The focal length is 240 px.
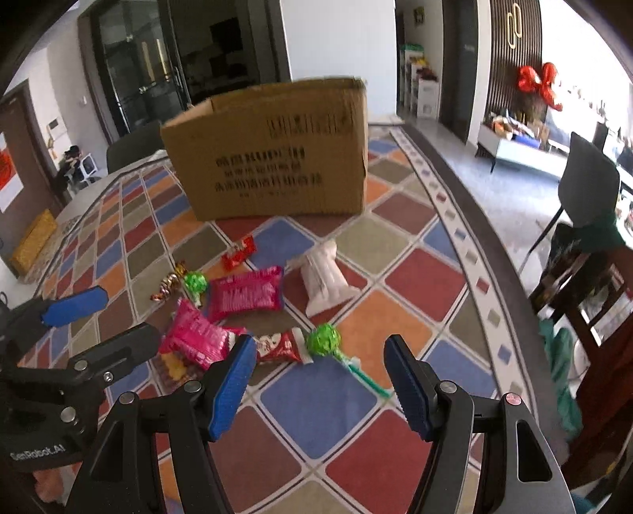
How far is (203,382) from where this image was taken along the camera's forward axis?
7.8cm

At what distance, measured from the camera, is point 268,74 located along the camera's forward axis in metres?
1.119

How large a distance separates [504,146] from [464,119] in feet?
3.260

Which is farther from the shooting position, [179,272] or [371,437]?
[179,272]

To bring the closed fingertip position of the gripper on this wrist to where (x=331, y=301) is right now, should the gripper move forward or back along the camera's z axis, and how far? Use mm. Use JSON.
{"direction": "forward", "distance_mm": 71}

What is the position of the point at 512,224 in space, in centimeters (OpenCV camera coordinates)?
(135.2, -33.5, 129.4)

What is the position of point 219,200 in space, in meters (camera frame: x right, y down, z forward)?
(-0.127, -0.091, 0.281)

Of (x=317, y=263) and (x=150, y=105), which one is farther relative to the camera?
(x=150, y=105)

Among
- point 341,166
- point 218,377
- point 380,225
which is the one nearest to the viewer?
point 218,377

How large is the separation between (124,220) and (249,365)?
0.475m

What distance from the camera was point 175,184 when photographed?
1.384ft

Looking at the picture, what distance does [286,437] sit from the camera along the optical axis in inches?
5.72

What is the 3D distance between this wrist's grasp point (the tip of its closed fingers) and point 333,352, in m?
0.052

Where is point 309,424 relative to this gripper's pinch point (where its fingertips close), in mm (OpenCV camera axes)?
(-9, 73, 22)

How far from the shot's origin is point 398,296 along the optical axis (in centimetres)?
21.2

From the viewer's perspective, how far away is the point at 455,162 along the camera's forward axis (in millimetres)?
1841

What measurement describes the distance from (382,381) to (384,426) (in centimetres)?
3.5

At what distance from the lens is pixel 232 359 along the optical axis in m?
0.093

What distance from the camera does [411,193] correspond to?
30.9 cm

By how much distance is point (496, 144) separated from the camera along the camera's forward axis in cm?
147.4

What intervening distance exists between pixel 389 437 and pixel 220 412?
128mm

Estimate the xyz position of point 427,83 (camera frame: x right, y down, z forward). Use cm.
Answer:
(143.3, -252.2, 229.0)

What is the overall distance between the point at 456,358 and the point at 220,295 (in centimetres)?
21.6

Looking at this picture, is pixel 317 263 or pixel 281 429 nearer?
pixel 281 429

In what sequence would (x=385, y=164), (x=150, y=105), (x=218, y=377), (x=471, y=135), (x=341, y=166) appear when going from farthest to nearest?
(x=471, y=135)
(x=150, y=105)
(x=385, y=164)
(x=341, y=166)
(x=218, y=377)

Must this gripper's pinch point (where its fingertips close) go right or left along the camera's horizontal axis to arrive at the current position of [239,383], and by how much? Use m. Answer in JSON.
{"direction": "left", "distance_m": 0.034}

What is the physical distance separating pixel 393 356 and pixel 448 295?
0.139 metres
